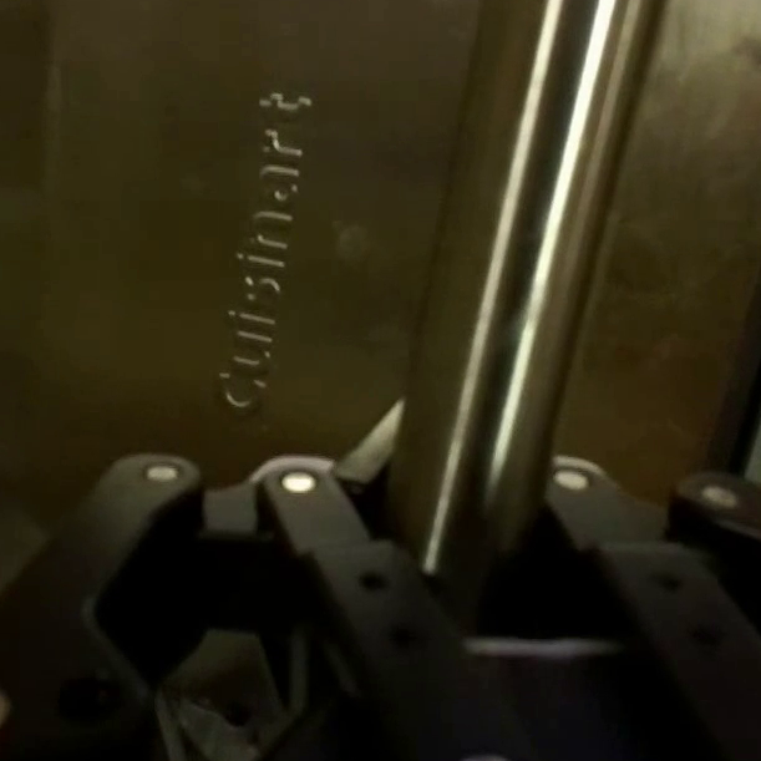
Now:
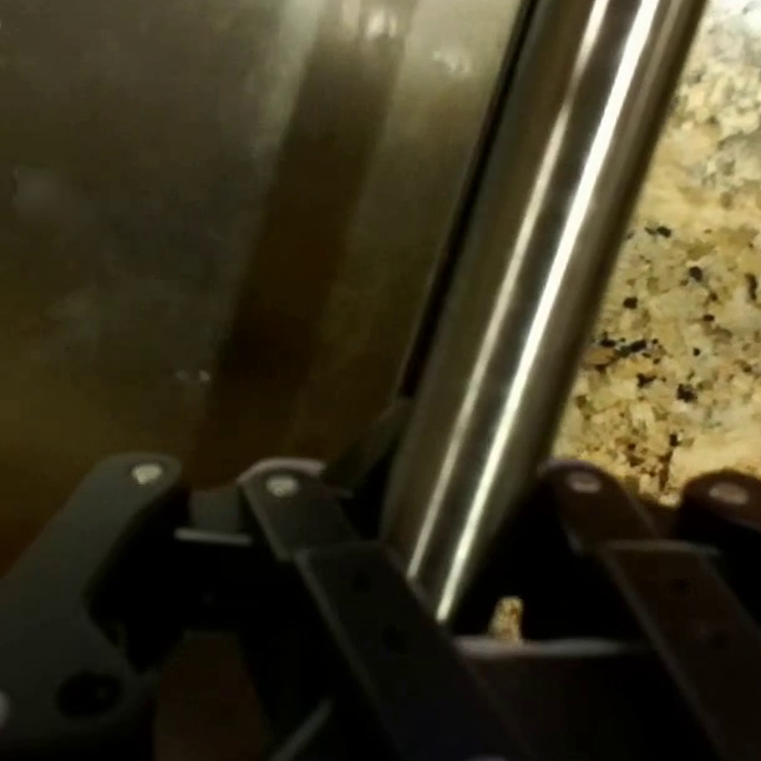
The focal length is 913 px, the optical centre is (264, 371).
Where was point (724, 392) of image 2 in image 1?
out of view
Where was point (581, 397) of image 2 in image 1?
out of view
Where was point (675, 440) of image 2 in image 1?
out of view
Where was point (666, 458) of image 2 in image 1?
out of view
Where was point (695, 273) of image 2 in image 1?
out of view
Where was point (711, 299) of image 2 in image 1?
out of view
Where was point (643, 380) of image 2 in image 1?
out of view
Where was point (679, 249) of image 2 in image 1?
out of view
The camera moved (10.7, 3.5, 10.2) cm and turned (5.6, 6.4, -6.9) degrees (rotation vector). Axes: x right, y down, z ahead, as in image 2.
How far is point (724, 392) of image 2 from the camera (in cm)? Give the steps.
In image 1: out of view, so can't triangulate
Estimated depth ≈ 33.8 cm
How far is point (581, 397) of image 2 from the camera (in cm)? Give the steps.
In image 1: out of view, so can't triangulate
Estimated depth ≈ 34.2 cm
